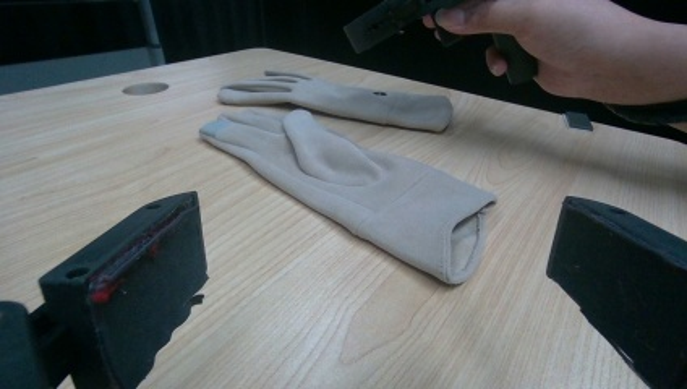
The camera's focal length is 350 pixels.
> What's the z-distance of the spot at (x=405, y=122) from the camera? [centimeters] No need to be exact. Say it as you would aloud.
Thirty-three centimetres
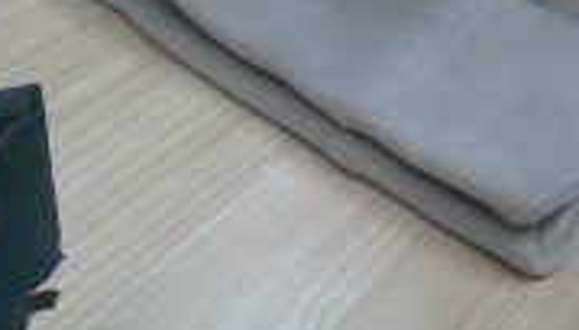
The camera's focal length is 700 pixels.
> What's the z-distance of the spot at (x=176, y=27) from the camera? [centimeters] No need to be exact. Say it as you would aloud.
Twenty-four centimetres
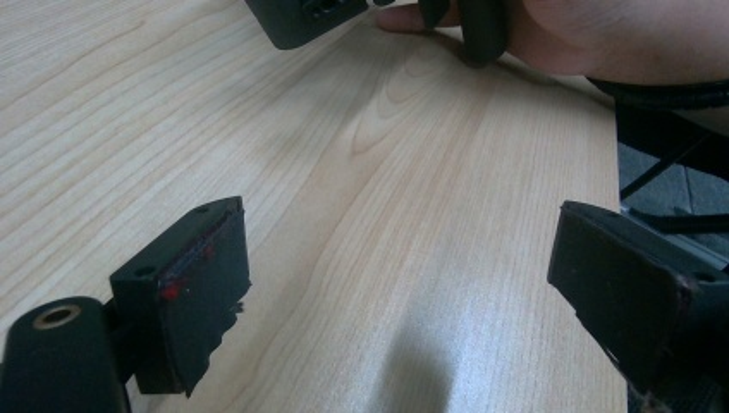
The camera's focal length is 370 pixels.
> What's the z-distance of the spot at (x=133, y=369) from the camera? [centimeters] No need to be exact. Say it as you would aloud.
Six centimetres
